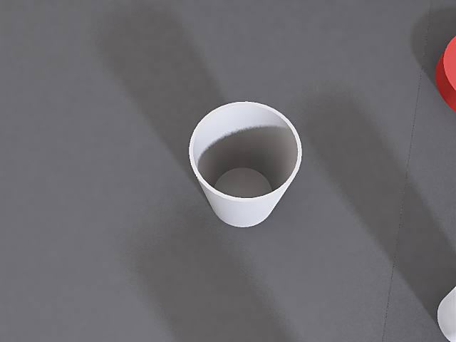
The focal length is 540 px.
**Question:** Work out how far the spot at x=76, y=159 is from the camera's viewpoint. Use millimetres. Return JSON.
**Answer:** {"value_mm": 526}

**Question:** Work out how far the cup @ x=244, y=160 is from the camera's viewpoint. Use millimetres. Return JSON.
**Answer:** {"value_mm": 508}

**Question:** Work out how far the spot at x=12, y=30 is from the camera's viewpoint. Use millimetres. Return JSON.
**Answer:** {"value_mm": 593}

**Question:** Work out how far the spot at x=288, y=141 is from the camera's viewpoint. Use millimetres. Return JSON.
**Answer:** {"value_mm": 442}

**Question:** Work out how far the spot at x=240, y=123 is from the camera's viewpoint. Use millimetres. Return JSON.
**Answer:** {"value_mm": 461}

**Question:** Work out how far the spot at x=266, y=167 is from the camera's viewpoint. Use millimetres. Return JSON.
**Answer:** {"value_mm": 500}

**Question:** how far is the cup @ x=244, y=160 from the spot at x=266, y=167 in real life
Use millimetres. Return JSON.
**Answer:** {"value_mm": 23}

